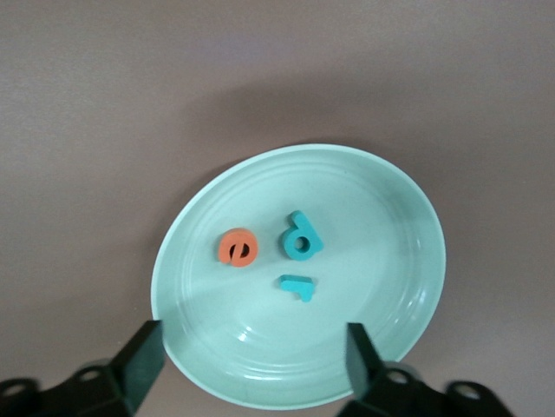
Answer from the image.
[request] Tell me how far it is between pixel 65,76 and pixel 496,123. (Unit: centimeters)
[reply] approx. 27.6 cm
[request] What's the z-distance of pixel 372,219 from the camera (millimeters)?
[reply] approx. 234 mm
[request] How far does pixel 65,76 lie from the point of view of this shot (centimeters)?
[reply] approx. 18.2 cm
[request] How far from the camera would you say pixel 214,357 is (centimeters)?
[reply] approx. 24.1 cm
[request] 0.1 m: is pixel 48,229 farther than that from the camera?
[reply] yes
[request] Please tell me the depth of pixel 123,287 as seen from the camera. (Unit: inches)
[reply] approx. 8.9 in
